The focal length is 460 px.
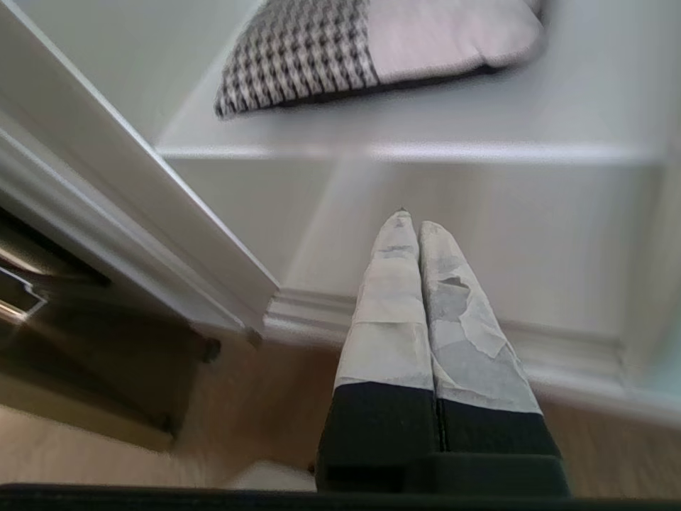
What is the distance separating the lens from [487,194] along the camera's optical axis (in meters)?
1.004

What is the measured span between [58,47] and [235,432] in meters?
0.801

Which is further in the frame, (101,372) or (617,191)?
(101,372)

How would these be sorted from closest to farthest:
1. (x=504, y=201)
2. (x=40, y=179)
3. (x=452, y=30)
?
1. (x=452, y=30)
2. (x=40, y=179)
3. (x=504, y=201)

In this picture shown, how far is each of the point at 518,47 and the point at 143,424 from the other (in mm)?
1012

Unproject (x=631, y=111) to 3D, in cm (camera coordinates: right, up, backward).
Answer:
(29.0, 14.3, -43.1)

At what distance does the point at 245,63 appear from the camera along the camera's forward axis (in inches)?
24.03

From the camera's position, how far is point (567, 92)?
1.570 feet

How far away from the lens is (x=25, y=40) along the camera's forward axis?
0.590 metres

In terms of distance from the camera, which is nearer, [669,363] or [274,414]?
[669,363]

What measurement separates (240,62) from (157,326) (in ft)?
2.895

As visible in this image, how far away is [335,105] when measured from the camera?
0.622 meters

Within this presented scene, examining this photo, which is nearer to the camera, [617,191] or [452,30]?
[452,30]

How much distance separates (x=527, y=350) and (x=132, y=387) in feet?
3.271

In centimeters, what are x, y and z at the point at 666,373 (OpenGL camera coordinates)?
(47.6, -17.3, -62.8)

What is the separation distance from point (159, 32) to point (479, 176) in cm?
69.8

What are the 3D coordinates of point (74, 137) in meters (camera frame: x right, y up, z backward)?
(-0.369, 0.165, -0.662)

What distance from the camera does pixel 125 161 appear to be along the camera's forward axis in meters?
0.734

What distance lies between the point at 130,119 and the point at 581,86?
625mm

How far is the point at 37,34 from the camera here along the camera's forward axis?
587mm

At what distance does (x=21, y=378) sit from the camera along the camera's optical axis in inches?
30.80

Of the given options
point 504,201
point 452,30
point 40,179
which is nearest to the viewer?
point 452,30

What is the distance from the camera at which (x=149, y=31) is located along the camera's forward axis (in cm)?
71.8
